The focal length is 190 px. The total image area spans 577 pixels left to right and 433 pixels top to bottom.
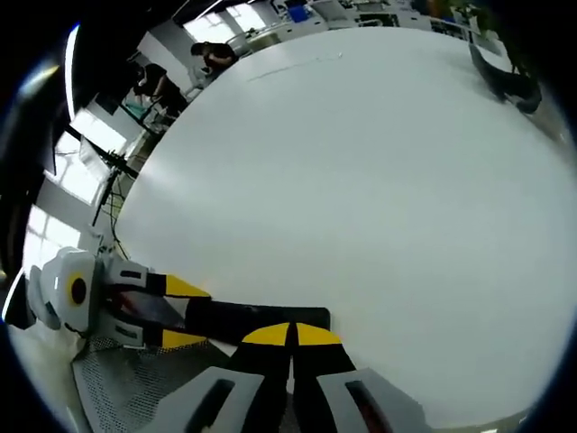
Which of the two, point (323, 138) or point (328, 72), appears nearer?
point (323, 138)

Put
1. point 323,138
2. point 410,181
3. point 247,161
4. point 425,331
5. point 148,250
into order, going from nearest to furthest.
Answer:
point 425,331 → point 410,181 → point 323,138 → point 247,161 → point 148,250

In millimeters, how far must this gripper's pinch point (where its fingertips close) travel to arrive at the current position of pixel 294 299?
24

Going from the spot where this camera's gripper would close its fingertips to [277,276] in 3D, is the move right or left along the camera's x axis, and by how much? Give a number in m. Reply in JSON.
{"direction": "left", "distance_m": 0.023}

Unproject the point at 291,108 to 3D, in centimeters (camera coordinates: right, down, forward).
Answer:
(0.2, -20.0, 26.0)

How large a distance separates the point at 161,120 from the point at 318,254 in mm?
2301

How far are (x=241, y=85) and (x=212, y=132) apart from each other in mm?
252

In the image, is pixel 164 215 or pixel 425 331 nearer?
pixel 425 331

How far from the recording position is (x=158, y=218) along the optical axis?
12.45 inches

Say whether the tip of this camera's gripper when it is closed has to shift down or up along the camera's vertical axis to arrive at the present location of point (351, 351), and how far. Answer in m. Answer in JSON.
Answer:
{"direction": "down", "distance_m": 0.033}

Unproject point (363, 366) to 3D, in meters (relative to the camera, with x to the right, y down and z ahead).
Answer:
(0.054, 0.099, 0.107)

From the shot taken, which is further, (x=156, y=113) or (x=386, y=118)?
(x=156, y=113)

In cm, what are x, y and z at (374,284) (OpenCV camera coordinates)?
(6.3, 3.9, 12.9)

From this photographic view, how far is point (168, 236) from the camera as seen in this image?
0.888 ft

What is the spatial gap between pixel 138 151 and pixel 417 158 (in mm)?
2230

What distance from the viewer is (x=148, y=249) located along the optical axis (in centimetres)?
29.5

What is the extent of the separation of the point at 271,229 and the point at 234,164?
135 mm

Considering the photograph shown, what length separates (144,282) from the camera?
0.361 feet

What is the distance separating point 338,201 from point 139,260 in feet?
1.292

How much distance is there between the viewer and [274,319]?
131 mm

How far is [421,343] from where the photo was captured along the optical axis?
0.096m

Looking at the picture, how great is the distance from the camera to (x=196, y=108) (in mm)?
554

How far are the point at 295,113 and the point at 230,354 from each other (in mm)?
322

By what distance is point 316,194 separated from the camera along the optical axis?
7.07 inches

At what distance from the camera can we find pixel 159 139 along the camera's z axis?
1526mm

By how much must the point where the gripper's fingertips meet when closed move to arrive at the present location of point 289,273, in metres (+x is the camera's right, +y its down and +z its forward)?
(-0.012, -0.020, 0.034)

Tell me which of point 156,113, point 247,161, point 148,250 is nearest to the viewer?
point 247,161
